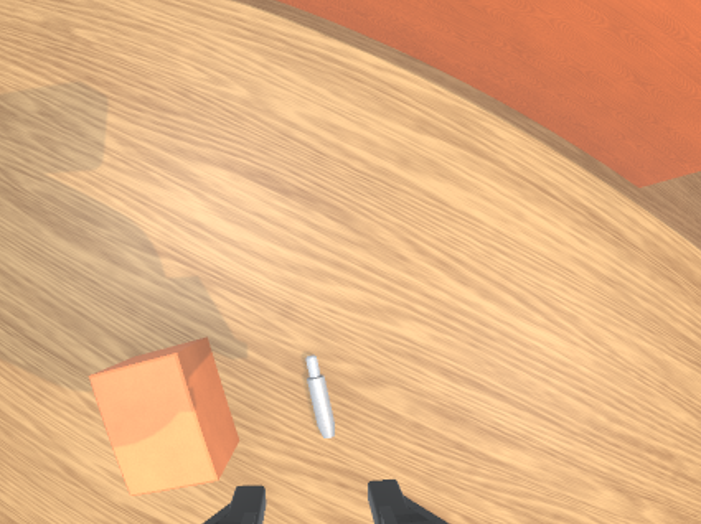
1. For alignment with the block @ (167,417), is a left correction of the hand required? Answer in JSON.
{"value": true}
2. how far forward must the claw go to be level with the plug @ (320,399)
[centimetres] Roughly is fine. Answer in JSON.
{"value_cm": 11}
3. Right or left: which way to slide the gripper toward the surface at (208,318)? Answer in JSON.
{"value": "left"}
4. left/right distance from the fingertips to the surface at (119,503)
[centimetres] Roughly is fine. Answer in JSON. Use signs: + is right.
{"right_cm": -11}
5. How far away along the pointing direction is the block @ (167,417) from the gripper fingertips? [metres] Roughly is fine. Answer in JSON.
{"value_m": 0.06}
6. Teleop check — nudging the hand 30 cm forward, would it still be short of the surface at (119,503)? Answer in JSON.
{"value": false}
